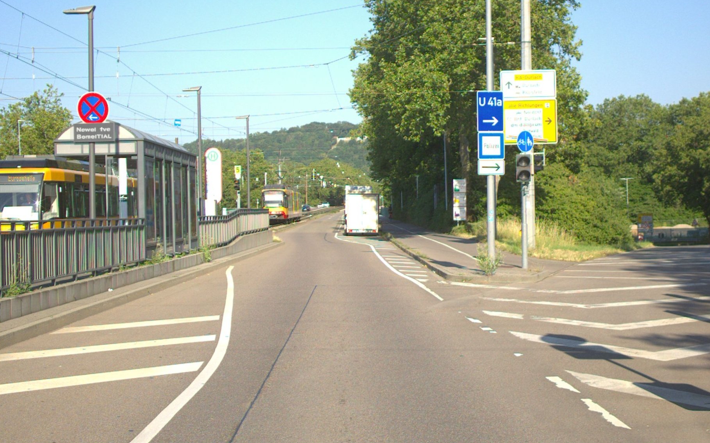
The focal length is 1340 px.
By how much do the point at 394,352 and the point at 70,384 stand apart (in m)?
4.42

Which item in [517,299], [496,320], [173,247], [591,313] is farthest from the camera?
[173,247]

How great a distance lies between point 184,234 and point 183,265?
835mm

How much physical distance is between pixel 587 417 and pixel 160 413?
3427 mm

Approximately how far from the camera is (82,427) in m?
10.0

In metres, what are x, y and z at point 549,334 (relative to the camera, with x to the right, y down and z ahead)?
(2.64, 1.53, 18.17)

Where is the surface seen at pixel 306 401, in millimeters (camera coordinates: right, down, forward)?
(-416, 1554, 11619)

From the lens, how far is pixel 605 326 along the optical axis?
1955 centimetres

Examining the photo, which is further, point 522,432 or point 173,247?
point 173,247

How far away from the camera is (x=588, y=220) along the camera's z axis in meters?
73.6

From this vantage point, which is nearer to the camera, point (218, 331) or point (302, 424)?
point (302, 424)

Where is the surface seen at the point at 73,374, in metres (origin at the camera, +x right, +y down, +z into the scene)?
(-2.82, 1.53, 13.46)

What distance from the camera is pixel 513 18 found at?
6024 cm

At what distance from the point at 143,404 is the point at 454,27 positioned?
52.3 meters

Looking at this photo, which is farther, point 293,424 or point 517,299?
point 517,299

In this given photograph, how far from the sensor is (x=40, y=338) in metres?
15.9

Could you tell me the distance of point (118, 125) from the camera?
2358 centimetres

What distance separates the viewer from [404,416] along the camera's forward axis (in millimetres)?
10744

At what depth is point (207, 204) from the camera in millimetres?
35719

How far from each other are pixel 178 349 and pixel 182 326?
10.9 feet

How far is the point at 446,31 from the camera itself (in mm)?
61631

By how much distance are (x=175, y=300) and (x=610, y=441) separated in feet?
55.2

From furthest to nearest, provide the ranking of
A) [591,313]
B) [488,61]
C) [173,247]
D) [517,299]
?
[488,61] → [173,247] → [517,299] → [591,313]
